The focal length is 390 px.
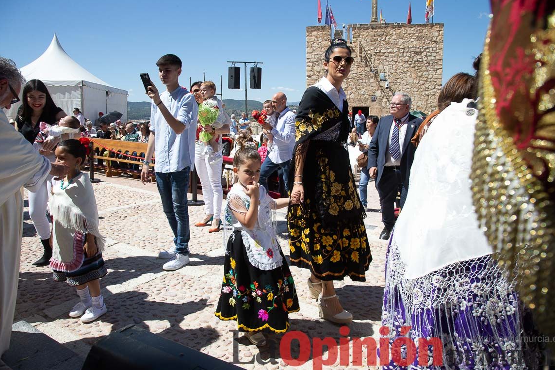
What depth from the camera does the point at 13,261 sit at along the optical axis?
2.34 m

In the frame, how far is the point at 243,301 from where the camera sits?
8.38 ft

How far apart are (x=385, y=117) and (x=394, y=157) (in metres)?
0.62

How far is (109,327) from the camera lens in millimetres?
3001

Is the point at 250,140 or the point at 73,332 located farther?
the point at 250,140

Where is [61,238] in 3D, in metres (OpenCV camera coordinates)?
(-1.63, 0.40, 2.98)

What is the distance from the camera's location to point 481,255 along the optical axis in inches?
59.3

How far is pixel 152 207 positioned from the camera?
687 centimetres

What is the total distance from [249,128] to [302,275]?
18.0ft

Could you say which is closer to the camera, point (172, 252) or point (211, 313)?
point (211, 313)

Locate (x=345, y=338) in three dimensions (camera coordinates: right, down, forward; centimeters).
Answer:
(48, 109, 279)

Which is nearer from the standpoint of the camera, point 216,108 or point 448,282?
point 448,282

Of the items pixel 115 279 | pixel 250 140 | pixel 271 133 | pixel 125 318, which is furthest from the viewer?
pixel 250 140

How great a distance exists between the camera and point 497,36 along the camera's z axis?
549mm

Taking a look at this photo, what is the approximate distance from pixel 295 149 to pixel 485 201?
2285mm

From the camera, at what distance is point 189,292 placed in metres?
3.57

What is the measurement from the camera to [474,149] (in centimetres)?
62

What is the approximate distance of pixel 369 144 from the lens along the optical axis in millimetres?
5330

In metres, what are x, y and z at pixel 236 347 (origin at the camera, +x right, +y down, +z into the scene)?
(-0.28, 1.12, 2.70)

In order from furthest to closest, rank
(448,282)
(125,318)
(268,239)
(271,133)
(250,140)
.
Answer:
(250,140) → (271,133) → (125,318) → (268,239) → (448,282)

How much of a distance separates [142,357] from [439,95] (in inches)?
73.0

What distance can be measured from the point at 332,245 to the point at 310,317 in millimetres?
637

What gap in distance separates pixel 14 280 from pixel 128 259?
2133 mm
